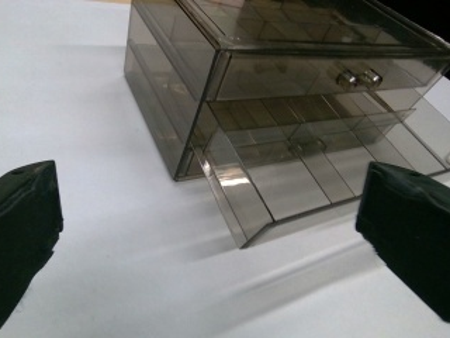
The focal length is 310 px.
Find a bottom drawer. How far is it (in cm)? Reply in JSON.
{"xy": [312, 175], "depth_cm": 26.4}
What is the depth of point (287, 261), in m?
0.203
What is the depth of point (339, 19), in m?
0.259
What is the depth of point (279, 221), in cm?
14.4
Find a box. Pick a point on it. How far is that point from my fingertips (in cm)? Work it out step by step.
Where the fingertips would meet: pixel (215, 174), depth ≈ 11.2 cm
Box: pixel (256, 64), depth ≈ 16.4 cm
Forward = object depth − fingertip depth = 16.4 − 11.2 = 5.2 cm
Right of the fingertips ≈ 2.7 cm
Down from the fingertips ≈ -5.9 cm
Distance = √(forward² + right² + down²) = √(5.2² + 2.7² + (-5.9)²) = 8.3 cm
